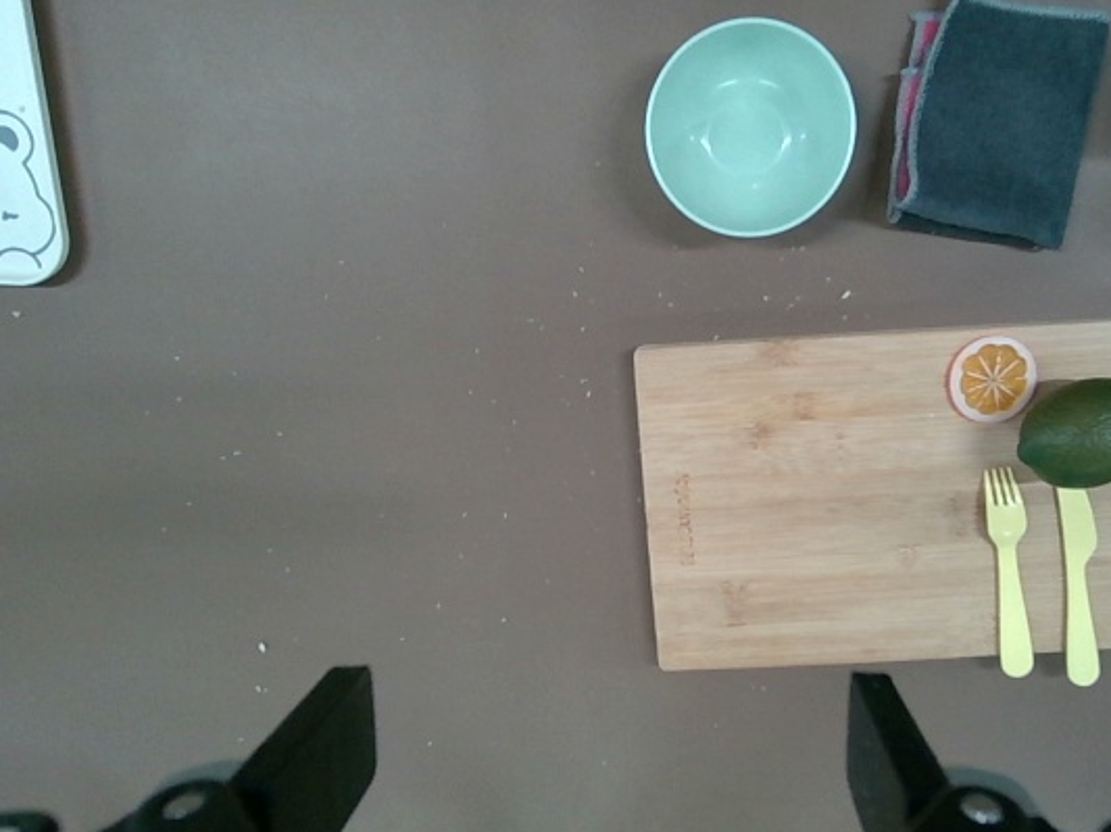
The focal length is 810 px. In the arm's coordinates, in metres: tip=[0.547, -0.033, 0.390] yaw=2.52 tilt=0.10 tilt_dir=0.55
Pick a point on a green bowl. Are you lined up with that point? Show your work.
Green bowl: at (753, 117)
Where the gripper would land: (673, 367)
Error right in the picture ~ 0.051 m
Error up in the picture ~ 0.156 m
Picture right, in the arm's axes = (cos(yaw), sin(yaw)) = (cos(2.52), sin(2.52)) = (-0.813, 0.582)
Picture up, in the arm's axes = (-sin(yaw), cos(yaw)) = (-0.582, -0.813)
Move = error right * picture right + error up * picture up = 0.051 * (-0.813, 0.582) + 0.156 * (-0.582, -0.813) = (-0.132, -0.097) m
New position = tip + move = (0.547, -0.033) + (-0.132, -0.097) = (0.415, -0.130) m
Distance to move = sqrt((-0.132)**2 + (-0.097)**2) = 0.164 m
Lined up (within 0.02 m)? 0.164 >= 0.02, so no
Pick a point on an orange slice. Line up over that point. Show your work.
Orange slice: at (993, 372)
Where the gripper would land: (673, 367)
Error right in the picture ~ 0.208 m
Error up in the picture ~ -0.004 m
Picture right, in the arm's axes = (cos(yaw), sin(yaw)) = (cos(2.52), sin(2.52)) = (-0.813, 0.582)
Picture up, in the arm's axes = (-sin(yaw), cos(yaw)) = (-0.582, -0.813)
Move = error right * picture right + error up * picture up = 0.208 * (-0.813, 0.582) + (-0.004) * (-0.582, -0.813) = (-0.167, 0.124) m
New position = tip + move = (0.547, -0.033) + (-0.167, 0.124) = (0.380, 0.091) m
Distance to move = sqrt((-0.167)**2 + 0.124**2) = 0.208 m
Lined up to begin with (within 0.02 m)? 0.208 >= 0.02, so no
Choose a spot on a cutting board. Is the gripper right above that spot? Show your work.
Cutting board: at (813, 466)
Where the gripper would land: (673, 367)
Error right in the picture ~ 0.094 m
Error up in the picture ~ -0.068 m
Picture right, in the arm's axes = (cos(yaw), sin(yaw)) = (cos(2.52), sin(2.52)) = (-0.813, 0.582)
Picture up, in the arm's axes = (-sin(yaw), cos(yaw)) = (-0.582, -0.813)
Move = error right * picture right + error up * picture up = 0.094 * (-0.813, 0.582) + (-0.068) * (-0.582, -0.813) = (-0.037, 0.110) m
New position = tip + move = (0.547, -0.033) + (-0.037, 0.110) = (0.510, 0.077) m
Distance to move = sqrt((-0.037)**2 + 0.110**2) = 0.116 m
Lined up (within 0.02 m)? 0.116 >= 0.02, so no
